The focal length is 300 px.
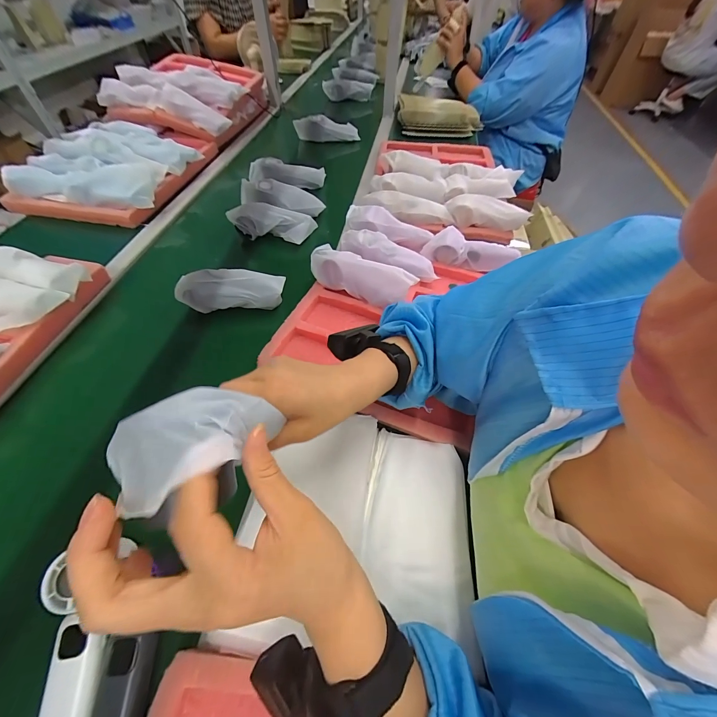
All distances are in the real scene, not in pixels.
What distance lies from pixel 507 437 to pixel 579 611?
0.121 meters

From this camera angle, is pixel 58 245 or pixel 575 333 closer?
pixel 575 333

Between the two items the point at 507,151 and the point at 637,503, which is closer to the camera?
the point at 637,503

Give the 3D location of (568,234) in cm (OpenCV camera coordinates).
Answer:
(78.7, -46.4, 113.8)

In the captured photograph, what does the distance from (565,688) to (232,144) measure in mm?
1254

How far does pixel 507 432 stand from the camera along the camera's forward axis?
27.1cm

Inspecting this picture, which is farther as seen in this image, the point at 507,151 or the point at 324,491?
the point at 507,151

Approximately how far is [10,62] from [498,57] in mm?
2428

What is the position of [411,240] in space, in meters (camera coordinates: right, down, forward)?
(0.106, -0.236, 0.608)

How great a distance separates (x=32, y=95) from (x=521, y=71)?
241.0 cm

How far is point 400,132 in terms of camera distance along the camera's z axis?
3.340 feet

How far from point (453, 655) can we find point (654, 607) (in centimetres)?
15.8

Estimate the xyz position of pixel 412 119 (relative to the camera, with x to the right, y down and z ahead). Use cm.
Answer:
(18.2, -79.7, 101.3)

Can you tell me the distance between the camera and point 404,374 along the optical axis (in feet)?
1.102

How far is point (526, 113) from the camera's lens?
113.1 centimetres

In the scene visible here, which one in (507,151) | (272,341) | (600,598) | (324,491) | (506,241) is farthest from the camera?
(507,151)

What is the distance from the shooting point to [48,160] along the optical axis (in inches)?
27.80

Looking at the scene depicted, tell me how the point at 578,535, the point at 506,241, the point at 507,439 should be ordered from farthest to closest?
the point at 506,241 → the point at 507,439 → the point at 578,535

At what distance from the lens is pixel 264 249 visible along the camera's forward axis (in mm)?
687

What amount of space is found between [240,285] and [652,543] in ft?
1.817

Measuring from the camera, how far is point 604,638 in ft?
0.478

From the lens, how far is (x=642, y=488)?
0.550 feet

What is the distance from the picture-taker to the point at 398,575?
32.0cm
